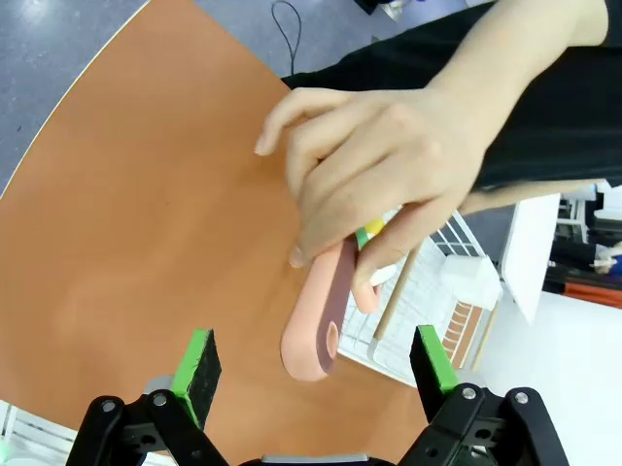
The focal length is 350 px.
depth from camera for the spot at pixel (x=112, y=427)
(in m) 0.080 meters.
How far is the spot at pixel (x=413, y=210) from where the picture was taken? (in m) 0.200 meters.
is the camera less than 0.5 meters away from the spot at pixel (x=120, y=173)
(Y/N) Y.
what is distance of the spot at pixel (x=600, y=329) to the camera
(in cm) 121.3 centimeters.
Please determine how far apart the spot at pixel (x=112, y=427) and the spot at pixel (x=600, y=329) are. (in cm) 185.5 centimeters.
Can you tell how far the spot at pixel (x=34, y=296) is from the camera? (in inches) 12.7 inches.
